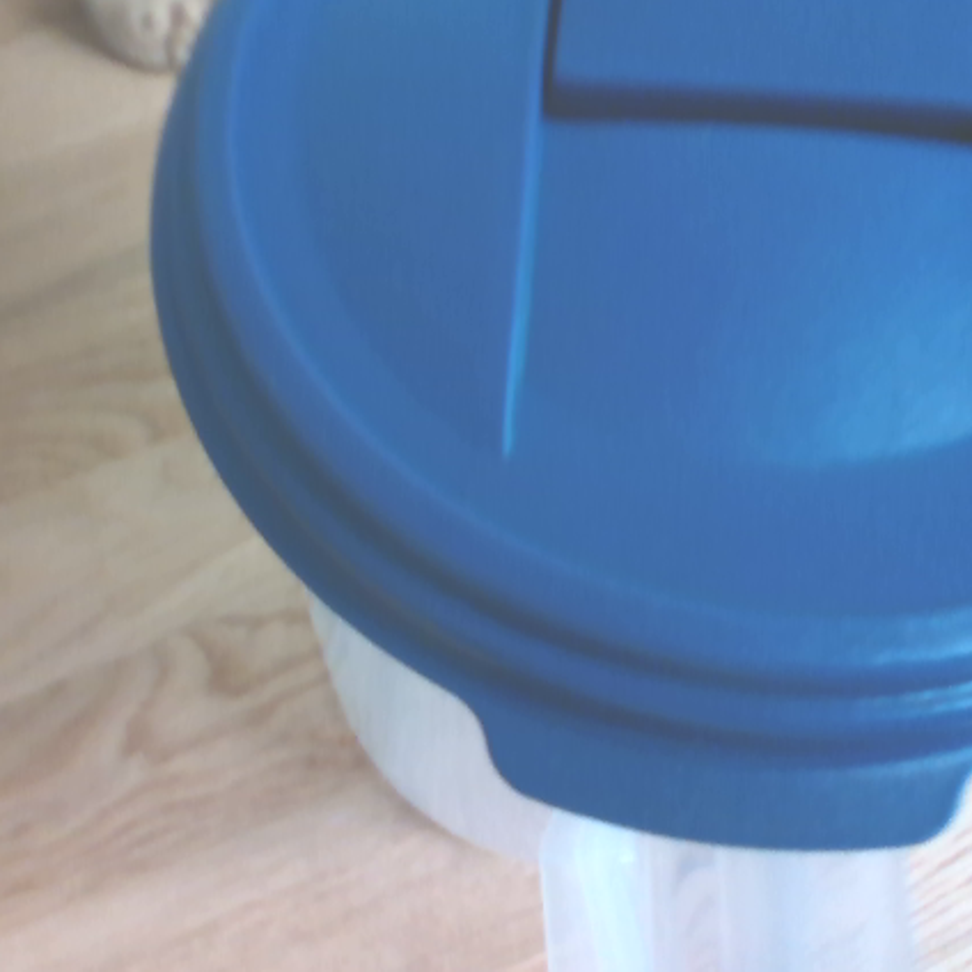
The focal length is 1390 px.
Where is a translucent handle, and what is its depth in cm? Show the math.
Pixel: (636, 902)
Edges: (544, 892), (906, 892)
Apparent size = 906 - 544 = 362 px
Actual size ≈ 8.5 cm
Distance = focal length · actual size / apparent size = 1390 · 8.5 / 362 = 32.6 cm
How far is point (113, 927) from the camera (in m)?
0.33
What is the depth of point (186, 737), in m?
0.35
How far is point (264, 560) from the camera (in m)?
0.37
